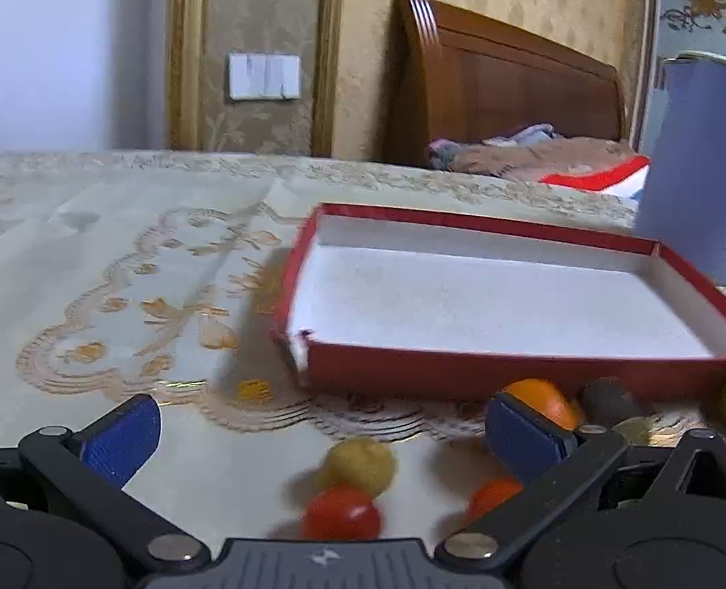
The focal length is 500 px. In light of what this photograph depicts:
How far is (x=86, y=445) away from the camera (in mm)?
93

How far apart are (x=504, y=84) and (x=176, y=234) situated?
1.418 meters

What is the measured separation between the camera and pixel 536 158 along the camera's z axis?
4.244 feet

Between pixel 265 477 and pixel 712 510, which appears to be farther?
pixel 265 477

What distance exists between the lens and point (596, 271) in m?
0.413

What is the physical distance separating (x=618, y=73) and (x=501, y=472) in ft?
9.787

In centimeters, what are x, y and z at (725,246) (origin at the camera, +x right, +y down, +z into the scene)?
(38.4, -4.5, 43.1)

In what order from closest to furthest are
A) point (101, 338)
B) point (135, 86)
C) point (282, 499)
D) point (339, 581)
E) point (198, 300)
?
point (339, 581)
point (282, 499)
point (101, 338)
point (198, 300)
point (135, 86)

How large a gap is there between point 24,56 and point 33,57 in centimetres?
1.8

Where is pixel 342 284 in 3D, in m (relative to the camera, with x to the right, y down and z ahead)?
(-0.014, -0.007, 0.346)

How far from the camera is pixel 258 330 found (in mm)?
284

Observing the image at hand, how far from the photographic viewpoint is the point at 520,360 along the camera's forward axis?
0.737 ft

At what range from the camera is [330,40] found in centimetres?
103.6

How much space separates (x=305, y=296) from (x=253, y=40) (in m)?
0.812

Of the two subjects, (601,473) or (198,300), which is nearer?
(601,473)

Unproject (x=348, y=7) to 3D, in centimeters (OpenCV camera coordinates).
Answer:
(-2.5, -69.9, 109.6)

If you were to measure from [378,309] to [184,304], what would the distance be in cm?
12.2

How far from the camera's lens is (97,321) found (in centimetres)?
27.2

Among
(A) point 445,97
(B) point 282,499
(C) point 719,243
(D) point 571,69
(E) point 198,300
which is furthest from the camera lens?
(D) point 571,69

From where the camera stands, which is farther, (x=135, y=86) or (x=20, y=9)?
(x=135, y=86)

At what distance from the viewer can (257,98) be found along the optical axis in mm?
977

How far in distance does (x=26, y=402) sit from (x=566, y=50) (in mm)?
2210

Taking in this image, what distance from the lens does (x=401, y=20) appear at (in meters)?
1.232
